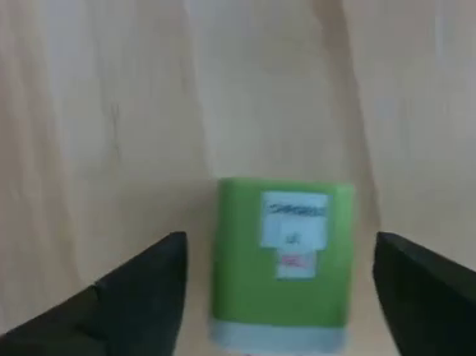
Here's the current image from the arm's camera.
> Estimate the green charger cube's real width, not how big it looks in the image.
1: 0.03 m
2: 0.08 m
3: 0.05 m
1
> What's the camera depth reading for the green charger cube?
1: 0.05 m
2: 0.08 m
2
